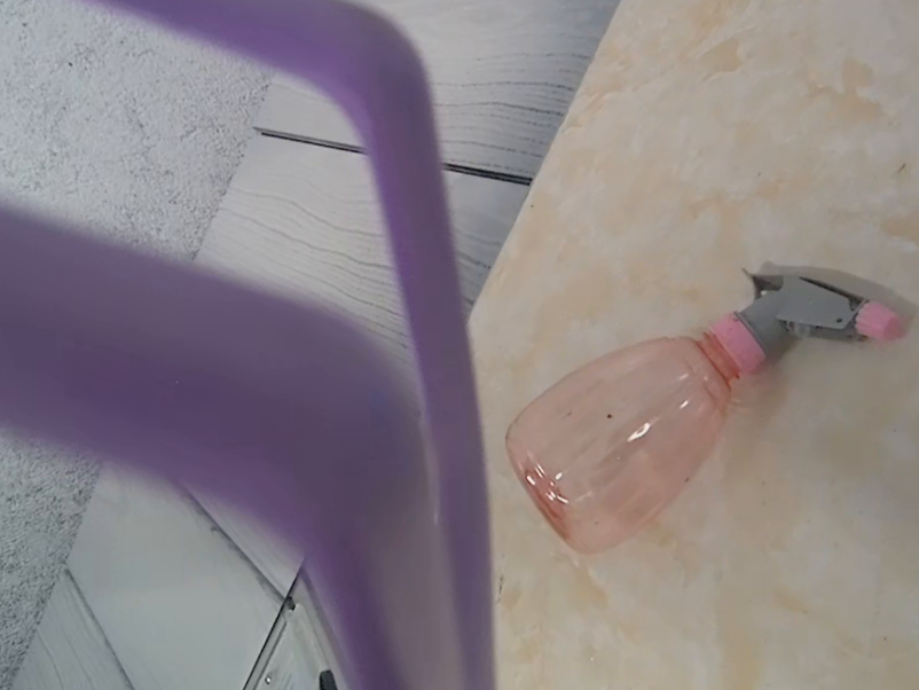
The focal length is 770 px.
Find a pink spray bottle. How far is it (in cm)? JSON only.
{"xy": [611, 441], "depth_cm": 39.0}
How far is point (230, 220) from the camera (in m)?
0.629
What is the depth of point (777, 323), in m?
0.395
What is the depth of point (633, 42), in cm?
60.9
